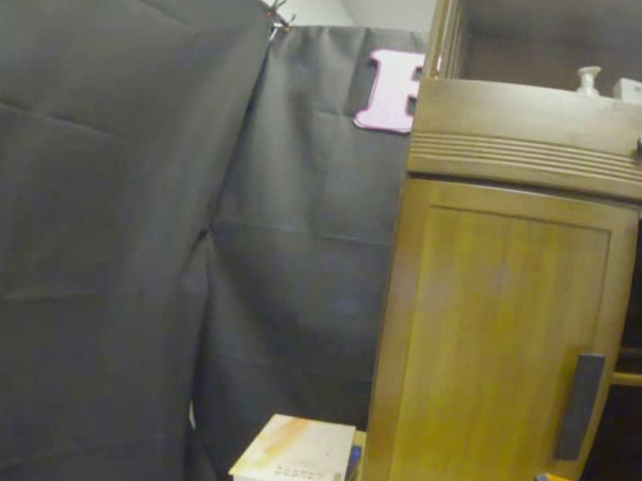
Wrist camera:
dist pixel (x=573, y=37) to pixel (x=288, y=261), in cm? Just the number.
95.0
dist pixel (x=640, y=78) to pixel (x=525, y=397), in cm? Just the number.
85.8
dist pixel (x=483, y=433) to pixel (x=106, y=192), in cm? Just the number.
87.1
